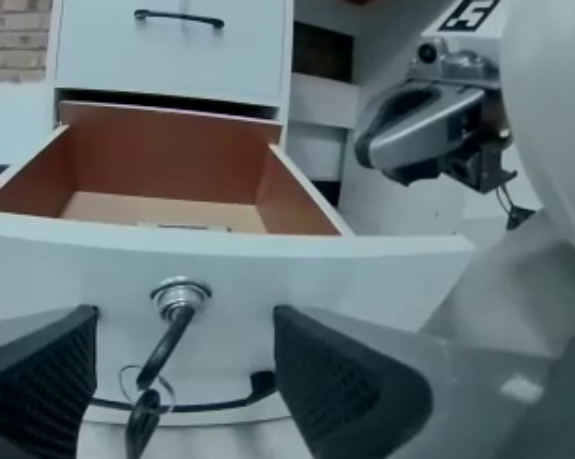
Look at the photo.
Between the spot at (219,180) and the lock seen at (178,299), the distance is 32.0 cm.
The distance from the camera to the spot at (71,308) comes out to 7.8 cm.
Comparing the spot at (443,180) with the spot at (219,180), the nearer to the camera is the spot at (219,180).
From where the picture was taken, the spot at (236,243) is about 9.8 cm away.
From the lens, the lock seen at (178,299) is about 9.0 cm away.
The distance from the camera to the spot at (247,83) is 34.5 cm.
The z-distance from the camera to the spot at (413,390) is 6.0 cm.
